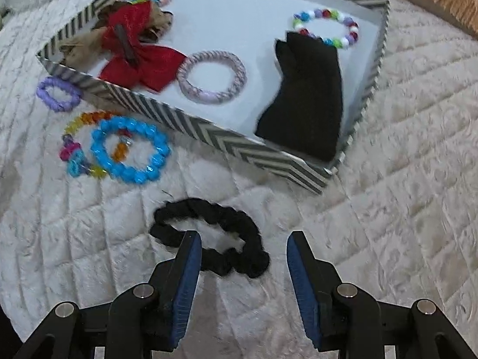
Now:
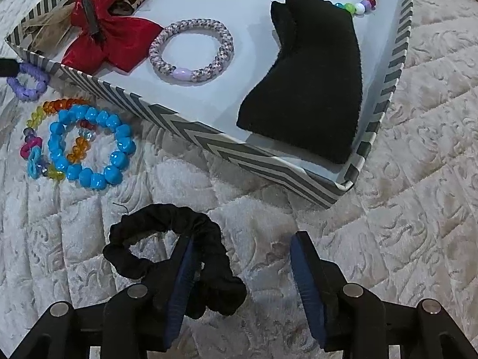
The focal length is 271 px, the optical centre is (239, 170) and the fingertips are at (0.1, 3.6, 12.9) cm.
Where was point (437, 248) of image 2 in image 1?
[407, 224]
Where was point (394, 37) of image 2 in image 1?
[370, 66]
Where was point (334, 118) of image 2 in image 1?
[323, 130]
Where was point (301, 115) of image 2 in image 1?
[300, 126]
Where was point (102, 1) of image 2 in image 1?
[133, 30]
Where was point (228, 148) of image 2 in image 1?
[249, 149]
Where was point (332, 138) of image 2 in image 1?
[322, 144]
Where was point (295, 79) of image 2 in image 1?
[294, 101]
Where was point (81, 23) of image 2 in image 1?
[113, 46]
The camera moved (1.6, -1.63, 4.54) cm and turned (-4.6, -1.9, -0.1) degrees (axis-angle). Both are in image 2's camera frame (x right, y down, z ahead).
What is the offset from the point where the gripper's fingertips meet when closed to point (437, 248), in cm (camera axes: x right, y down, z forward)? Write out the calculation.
In image 1: (407, 224)
Lens distortion: too large to triangulate
Depth ~ 11.0 cm
Right of the camera ~ 10.4 cm
Down from the camera ~ 4.1 cm
Offset = (right, down, depth) - fingertips = (10.4, 4.1, 11.0) - (0.1, 3.6, 12.9) = (10.3, 0.5, -1.9) cm
Would closing now pinch that exact spot? no
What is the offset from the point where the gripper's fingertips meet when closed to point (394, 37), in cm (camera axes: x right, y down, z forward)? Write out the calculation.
In image 1: (370, 66)
Lens distortion: too large to triangulate
Depth ~ 14.0 cm
Right of the camera ~ 10.1 cm
Down from the camera ~ -8.6 cm
Offset = (right, down, depth) - fingertips = (10.1, -8.6, 14.0) - (0.1, 3.6, 12.9) = (10.0, -12.2, 1.1) cm
Would closing now pinch that exact spot? no
